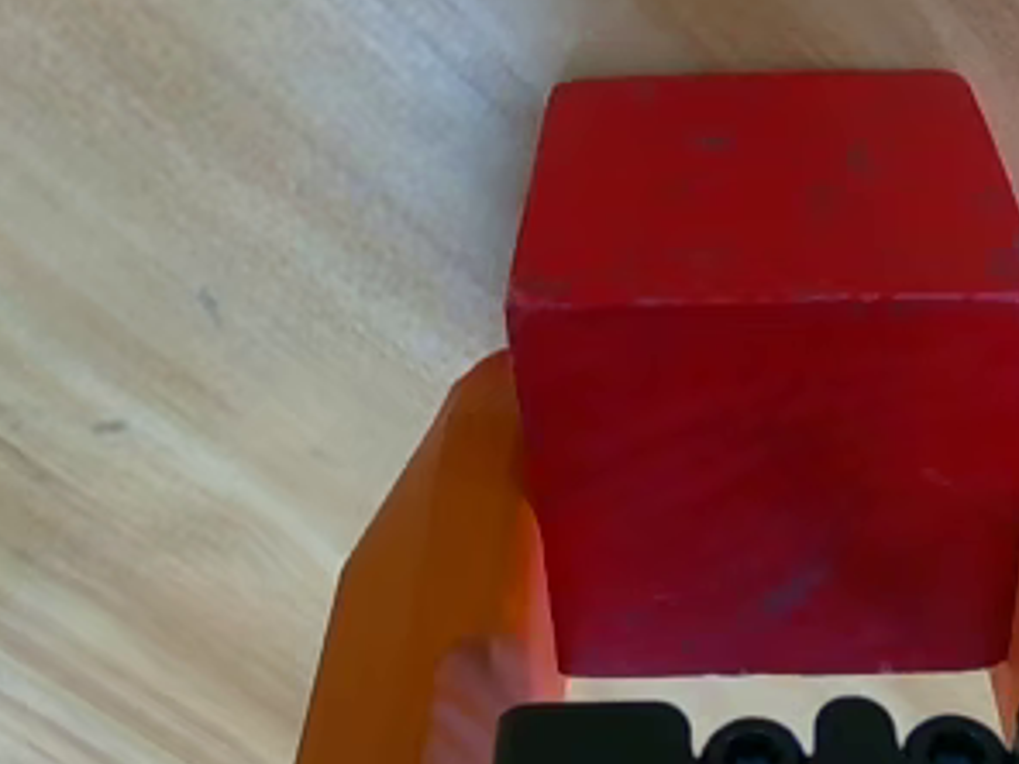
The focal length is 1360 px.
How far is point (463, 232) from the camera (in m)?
0.144
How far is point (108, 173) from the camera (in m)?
0.142
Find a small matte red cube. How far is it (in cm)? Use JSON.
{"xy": [776, 304], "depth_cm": 9.8}
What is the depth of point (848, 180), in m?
0.110
